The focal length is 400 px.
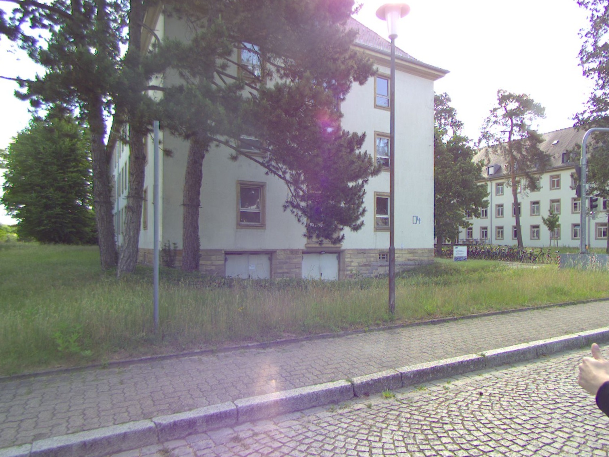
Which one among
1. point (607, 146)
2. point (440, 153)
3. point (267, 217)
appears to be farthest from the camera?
point (440, 153)

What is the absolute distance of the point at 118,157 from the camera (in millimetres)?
37228

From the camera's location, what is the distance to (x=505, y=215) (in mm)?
63926

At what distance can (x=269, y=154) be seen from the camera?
1342 centimetres

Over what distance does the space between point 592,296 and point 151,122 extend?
1066 centimetres

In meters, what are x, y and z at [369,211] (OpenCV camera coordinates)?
(3.81, -0.93, 23.15)

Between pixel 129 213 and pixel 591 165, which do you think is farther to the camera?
pixel 591 165

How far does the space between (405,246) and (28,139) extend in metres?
40.9

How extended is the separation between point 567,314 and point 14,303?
1025 cm

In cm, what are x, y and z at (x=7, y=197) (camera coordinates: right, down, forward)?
(-3031, -302, 4090)

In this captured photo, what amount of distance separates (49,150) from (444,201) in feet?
140

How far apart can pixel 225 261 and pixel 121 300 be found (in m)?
13.1

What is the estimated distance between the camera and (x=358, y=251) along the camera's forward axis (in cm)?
2271

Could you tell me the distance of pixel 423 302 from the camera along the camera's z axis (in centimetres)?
772

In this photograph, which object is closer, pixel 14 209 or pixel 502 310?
pixel 502 310

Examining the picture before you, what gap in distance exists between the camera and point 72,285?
986 centimetres

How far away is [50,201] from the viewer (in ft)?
139

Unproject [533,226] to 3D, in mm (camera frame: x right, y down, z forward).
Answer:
(34956, -332, 60173)

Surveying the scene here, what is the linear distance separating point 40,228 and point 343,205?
1592 inches

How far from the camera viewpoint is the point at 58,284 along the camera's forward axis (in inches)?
395

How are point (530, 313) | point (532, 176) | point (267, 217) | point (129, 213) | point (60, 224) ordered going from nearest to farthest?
point (530, 313) → point (129, 213) → point (267, 217) → point (60, 224) → point (532, 176)

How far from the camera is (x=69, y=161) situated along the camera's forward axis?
146 ft
